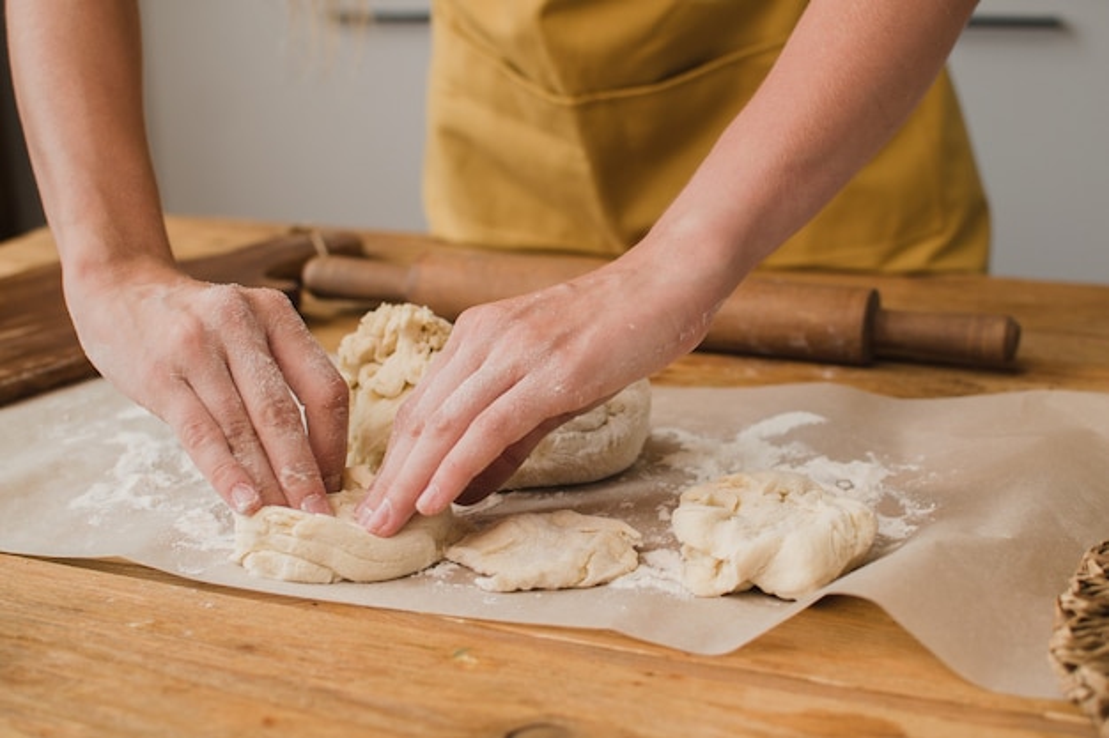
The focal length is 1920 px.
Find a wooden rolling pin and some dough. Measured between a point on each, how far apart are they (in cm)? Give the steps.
Wooden rolling pin: pixel (732, 324), depth ≈ 100.4 cm
Dough: pixel (406, 361), depth ≈ 86.4 cm
Gap in the image plane ≈ 16.1 cm
Depth gap = 100.4 − 86.4 = 14.0 cm
Total distance = √(gap in the image plane² + depth gap²) = √(16.1² + 14.0²) = 21.3 cm
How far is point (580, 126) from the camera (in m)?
1.113
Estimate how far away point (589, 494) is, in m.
0.845
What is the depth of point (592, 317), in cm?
75.2
